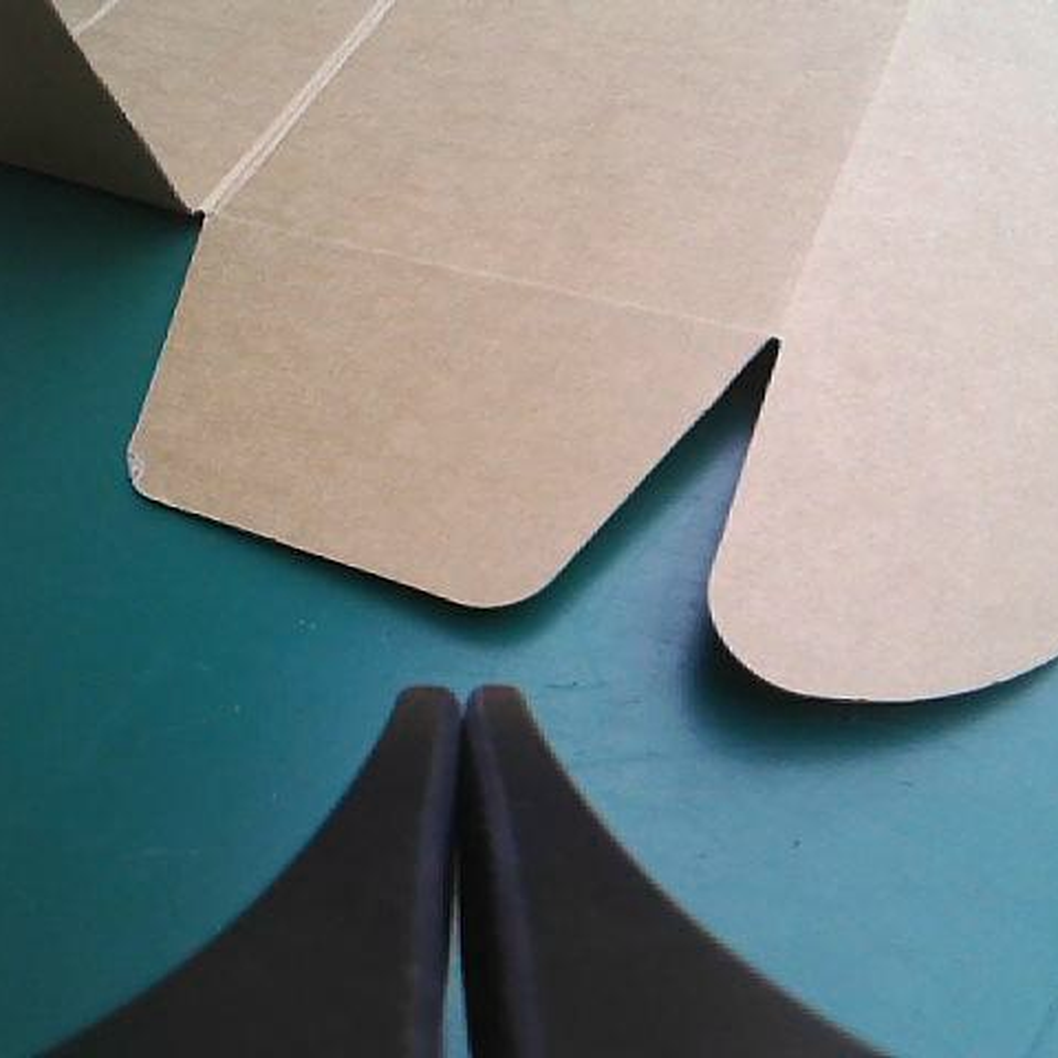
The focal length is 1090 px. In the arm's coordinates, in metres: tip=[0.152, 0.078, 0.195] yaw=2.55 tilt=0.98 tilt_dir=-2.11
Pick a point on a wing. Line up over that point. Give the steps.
Wing: at (957, 441)
Spot straight below the gripper: (484, 980)
Offset right in the picture ≈ 0.119 m
Offset up in the picture ≈ 0.123 m
Picture right, in the arm's axes = (cos(yaw), sin(yaw)) = (cos(2.55), sin(2.55)) = (-0.830, 0.558)
Picture up, in the arm's axes = (-sin(yaw), cos(yaw)) = (-0.558, -0.830)
Move = offset right × picture right + offset up × picture up = 0.119 × (-0.830, 0.558) + 0.123 × (-0.558, -0.830) = (-0.167, -0.036) m
Goal = tip + move = (0.152, 0.078) + (-0.167, -0.036) = (-0.015, 0.042) m
Length of the move = √((-0.167)² + (-0.036)²) = 0.171 m
Lined up before the move (within 0.02 m)? 0.171 ≥ 0.02, so no
